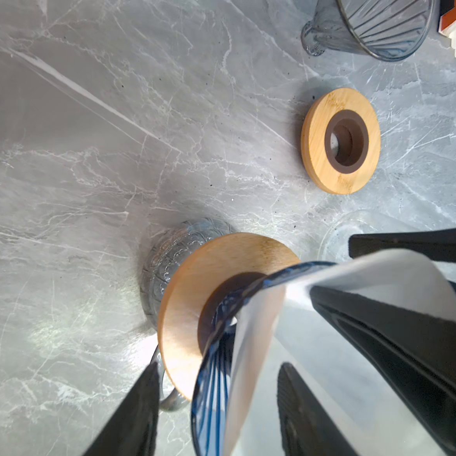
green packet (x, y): Green packet not visible.
wooden collar in frame: Yes.
